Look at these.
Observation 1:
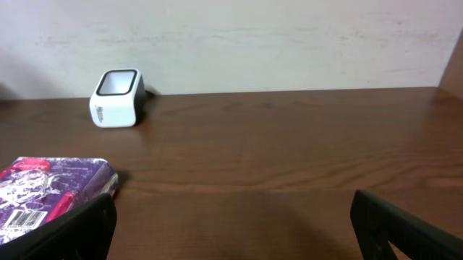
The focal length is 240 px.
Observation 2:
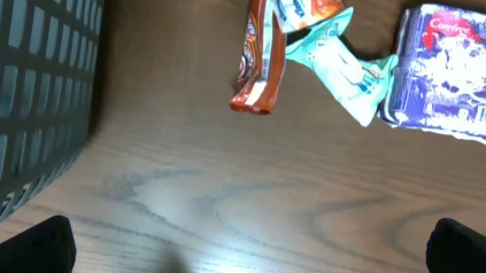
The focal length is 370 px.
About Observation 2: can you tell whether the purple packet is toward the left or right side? right
